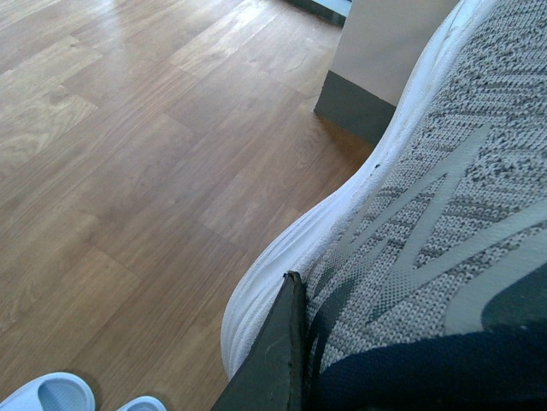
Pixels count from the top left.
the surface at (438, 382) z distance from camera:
55 millimetres
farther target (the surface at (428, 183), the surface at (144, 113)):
The surface at (144, 113)
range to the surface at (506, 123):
80 millimetres
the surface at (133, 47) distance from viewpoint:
847 millimetres
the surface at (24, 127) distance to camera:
681 millimetres
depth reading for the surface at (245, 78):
832 millimetres
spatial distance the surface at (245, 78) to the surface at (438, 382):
857 millimetres
